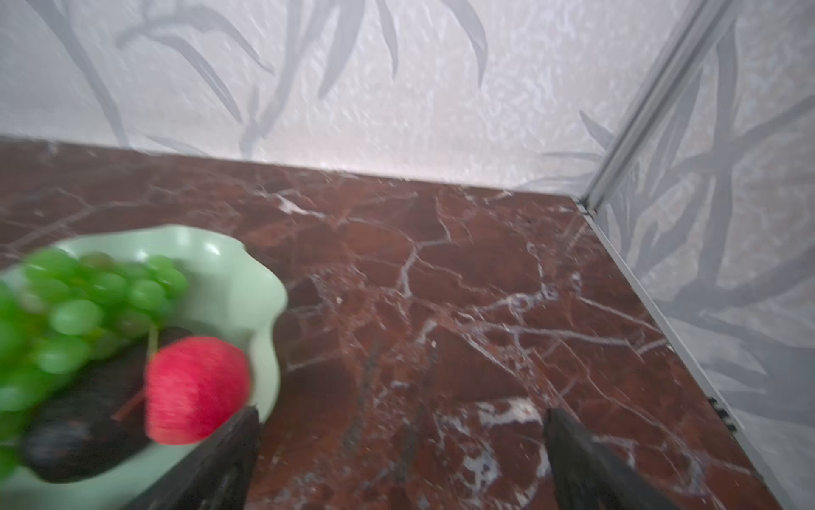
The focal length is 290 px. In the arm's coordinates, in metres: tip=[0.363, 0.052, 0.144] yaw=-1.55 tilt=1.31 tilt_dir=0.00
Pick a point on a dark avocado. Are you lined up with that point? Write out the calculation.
Dark avocado: pixel (86, 429)
Going straight down, the gripper lands at: (378, 507)
Offset right in the image: about -0.166 m
Offset up in the image: about 0.022 m
Image right, in the arm's axes = (cos(yaw), sin(yaw)) = (cos(-1.55), sin(-1.55)) = (0.021, -1.000)
Image up, in the arm's axes = (-sin(yaw), cos(yaw)) = (1.000, 0.021)
Move = offset right * image right + offset up * image up = -0.166 * (0.021, -1.000) + 0.022 * (1.000, 0.021) = (0.019, 0.166) m
Goal = tip + move = (0.363, 0.052) + (0.019, 0.166) = (0.382, 0.218) m
Length of the move = sqrt(0.019^2 + 0.166^2) = 0.167 m
Lined up (within 0.02 m)? 0.167 >= 0.02, so no
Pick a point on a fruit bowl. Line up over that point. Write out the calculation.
Fruit bowl: pixel (233, 305)
Going straight down, the gripper lands at: (378, 507)
Offset right in the image: about -0.127 m
Offset up in the image: about 0.117 m
Image right, in the arm's axes = (cos(yaw), sin(yaw)) = (cos(-1.55), sin(-1.55)) = (0.021, -1.000)
Image up, in the arm's axes = (-sin(yaw), cos(yaw)) = (1.000, 0.021)
Move = offset right * image right + offset up * image up = -0.127 * (0.021, -1.000) + 0.117 * (1.000, 0.021) = (0.114, 0.129) m
Goal = tip + move = (0.363, 0.052) + (0.114, 0.129) = (0.477, 0.181) m
Length of the move = sqrt(0.114^2 + 0.129^2) = 0.172 m
Lined up already (within 0.02 m)? 0.172 >= 0.02, so no
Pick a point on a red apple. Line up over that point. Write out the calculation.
Red apple: pixel (199, 376)
Going straight down, the gripper lands at: (378, 507)
Offset right in the image: about -0.105 m
Offset up in the image: about 0.042 m
Image right, in the arm's axes = (cos(yaw), sin(yaw)) = (cos(-1.55), sin(-1.55)) = (0.021, -1.000)
Image up, in the arm's axes = (-sin(yaw), cos(yaw)) = (1.000, 0.021)
Move = offset right * image right + offset up * image up = -0.105 * (0.021, -1.000) + 0.042 * (1.000, 0.021) = (0.040, 0.106) m
Goal = tip + move = (0.363, 0.052) + (0.040, 0.106) = (0.403, 0.158) m
Length of the move = sqrt(0.040^2 + 0.106^2) = 0.113 m
Lined up already (within 0.02 m)? 0.113 >= 0.02, so no
